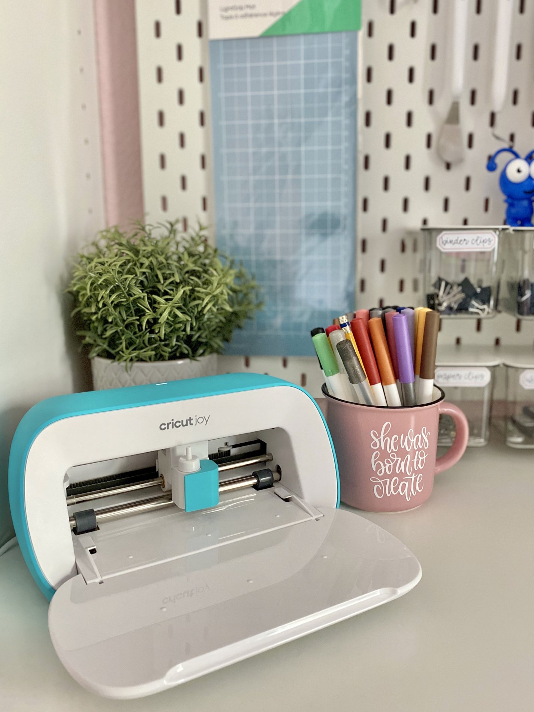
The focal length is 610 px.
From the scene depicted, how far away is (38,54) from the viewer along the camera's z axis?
25.7 inches

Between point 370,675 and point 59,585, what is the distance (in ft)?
0.78

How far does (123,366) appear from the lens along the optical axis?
69 cm

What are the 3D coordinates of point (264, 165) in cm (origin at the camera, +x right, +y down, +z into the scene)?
(0, -26, 84)

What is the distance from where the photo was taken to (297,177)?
84cm

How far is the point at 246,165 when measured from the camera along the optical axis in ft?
2.76

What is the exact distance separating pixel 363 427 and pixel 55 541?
0.30 meters

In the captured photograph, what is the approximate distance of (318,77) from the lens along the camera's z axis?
81 centimetres

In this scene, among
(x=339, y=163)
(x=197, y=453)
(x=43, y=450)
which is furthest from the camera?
(x=339, y=163)

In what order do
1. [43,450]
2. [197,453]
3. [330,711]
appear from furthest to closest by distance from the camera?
[197,453]
[43,450]
[330,711]

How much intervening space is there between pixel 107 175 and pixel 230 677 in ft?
2.35

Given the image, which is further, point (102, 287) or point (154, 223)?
point (154, 223)

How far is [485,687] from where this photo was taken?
1.29 feet

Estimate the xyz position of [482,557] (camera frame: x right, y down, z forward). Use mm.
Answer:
(194, 180, 545)

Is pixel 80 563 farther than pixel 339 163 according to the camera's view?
No

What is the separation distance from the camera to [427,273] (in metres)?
0.79

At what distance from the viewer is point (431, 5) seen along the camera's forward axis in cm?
82

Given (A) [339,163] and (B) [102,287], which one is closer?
(B) [102,287]

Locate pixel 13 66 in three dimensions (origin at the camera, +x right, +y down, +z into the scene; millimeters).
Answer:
(-249, -284, 597)

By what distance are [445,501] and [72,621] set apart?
0.41 meters

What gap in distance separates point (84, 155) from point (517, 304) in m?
0.59

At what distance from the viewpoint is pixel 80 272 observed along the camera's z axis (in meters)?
0.68

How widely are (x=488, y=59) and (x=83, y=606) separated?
82cm
